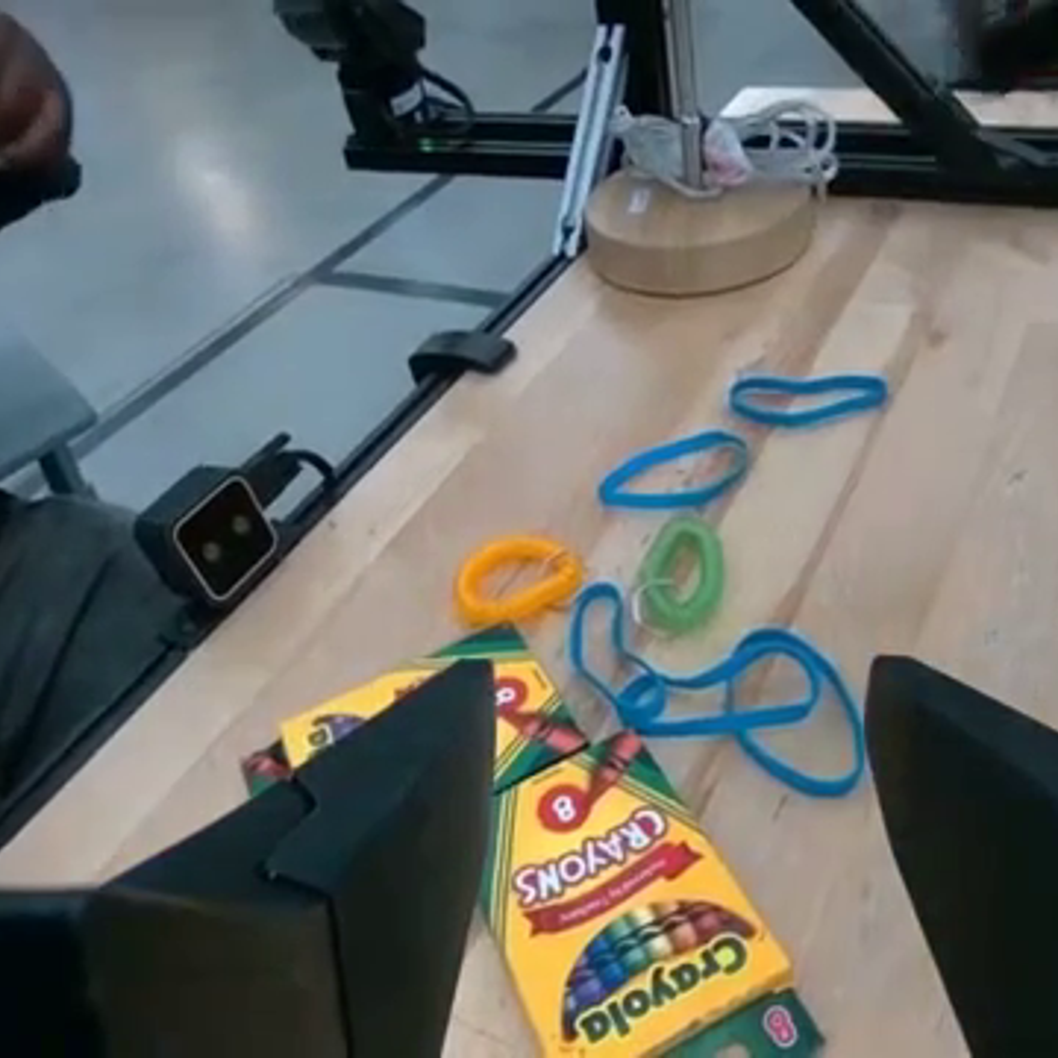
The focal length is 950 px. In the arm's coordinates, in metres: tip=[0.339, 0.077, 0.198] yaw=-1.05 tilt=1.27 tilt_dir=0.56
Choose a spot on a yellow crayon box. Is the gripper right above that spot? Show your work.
Yellow crayon box: at (645, 953)
Where the gripper would land: below the picture
Offset right in the picture ~ -0.020 m
Offset up in the picture ~ 0.067 m
Picture right, in the arm's axes = (cos(yaw), sin(yaw)) = (cos(-1.05), sin(-1.05)) = (0.498, -0.867)
Picture up, in the arm's axes = (-sin(yaw), cos(yaw)) = (0.867, 0.498)
Move = offset right * picture right + offset up * picture up = -0.020 * (0.498, -0.867) + 0.067 * (0.867, 0.498) = (0.048, 0.051) m
Target = tip + move = (0.339, 0.077) + (0.048, 0.051) = (0.387, 0.128) m
Distance to move = sqrt(0.048**2 + 0.051**2) = 0.070 m
Lined up (within 0.02 m)? 0.070 >= 0.02, so no
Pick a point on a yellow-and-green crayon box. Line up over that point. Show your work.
Yellow-and-green crayon box: at (539, 736)
Where the gripper would land: below the picture
Offset right in the picture ~ -0.053 m
Offset up in the picture ~ 0.147 m
Picture right, in the arm's axes = (cos(yaw), sin(yaw)) = (cos(-1.05), sin(-1.05)) = (0.498, -0.867)
Picture up, in the arm's axes = (-sin(yaw), cos(yaw)) = (0.867, 0.498)
Move = offset right * picture right + offset up * picture up = -0.053 * (0.498, -0.867) + 0.147 * (0.867, 0.498) = (0.101, 0.119) m
Target = tip + move = (0.339, 0.077) + (0.101, 0.119) = (0.440, 0.196) m
Distance to move = sqrt(0.101**2 + 0.119**2) = 0.156 m
Already lined up (within 0.02 m)? 0.156 >= 0.02, so no
